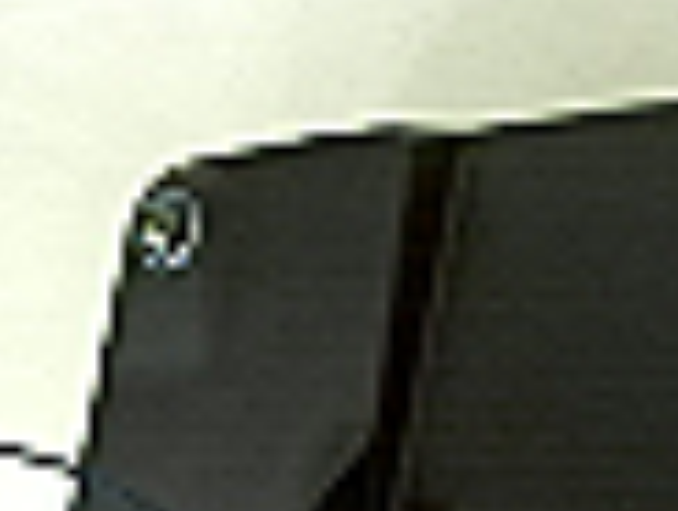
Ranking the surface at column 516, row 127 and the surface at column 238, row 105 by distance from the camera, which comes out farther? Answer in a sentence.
The surface at column 238, row 105 is the more distant one.
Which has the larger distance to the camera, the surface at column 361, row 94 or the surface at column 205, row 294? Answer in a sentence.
I'd go with the surface at column 361, row 94.
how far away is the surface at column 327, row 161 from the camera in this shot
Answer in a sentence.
I'd estimate 0.626 m.
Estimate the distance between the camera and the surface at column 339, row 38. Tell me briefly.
Close to 0.992 m.
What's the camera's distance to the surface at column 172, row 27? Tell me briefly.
Depth: 1.131 m.
